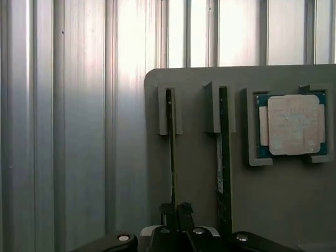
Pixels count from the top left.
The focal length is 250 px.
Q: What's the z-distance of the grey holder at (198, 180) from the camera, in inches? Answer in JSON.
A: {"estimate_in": 7.4}
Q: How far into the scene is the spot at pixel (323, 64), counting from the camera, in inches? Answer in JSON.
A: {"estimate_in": 7.9}
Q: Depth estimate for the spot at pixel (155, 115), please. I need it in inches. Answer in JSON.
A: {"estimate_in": 7.4}
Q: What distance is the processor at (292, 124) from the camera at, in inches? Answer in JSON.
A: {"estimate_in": 7.1}
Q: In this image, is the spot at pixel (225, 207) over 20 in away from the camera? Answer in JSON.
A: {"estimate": false}
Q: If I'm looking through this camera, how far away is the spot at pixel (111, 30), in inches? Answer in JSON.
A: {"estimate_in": 7.7}
